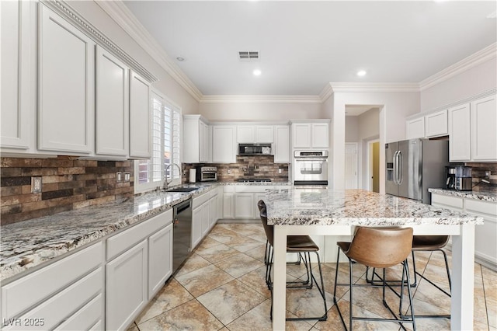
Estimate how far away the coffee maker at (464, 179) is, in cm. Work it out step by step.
Edge pixels: (463, 165), (463, 190)
Real size ≈ 37.3 cm
Size in the image = 190 − 165 = 25 px
Focal length ≈ 210 px
Depth = focal length × real size ÷ size in the image = 210 × 37.3 ÷ 25 = 313.3 cm
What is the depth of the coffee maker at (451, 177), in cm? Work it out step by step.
Edge pixels: (450, 165), (450, 189)
Real size ≈ 37.7 cm
Size in the image = 189 − 165 = 24 px
Depth = focal length × real size ÷ size in the image = 210 × 37.7 ÷ 24 = 329.9 cm
